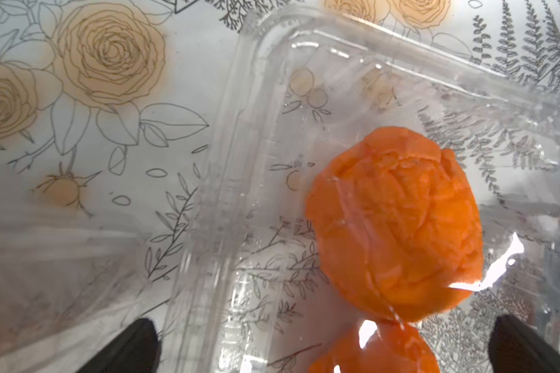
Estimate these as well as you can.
Depth-wise, along the approach, the closed-looking container located at [355, 71] lies in front of the fingers by 9.8 centimetres.
The horizontal offset in the image from the tool tip to the closed-looking container located at [355, 71] is 1.7 centimetres to the right.
For pointing at the closed-looking container located at [355, 71], the required shift in the wrist image is up.
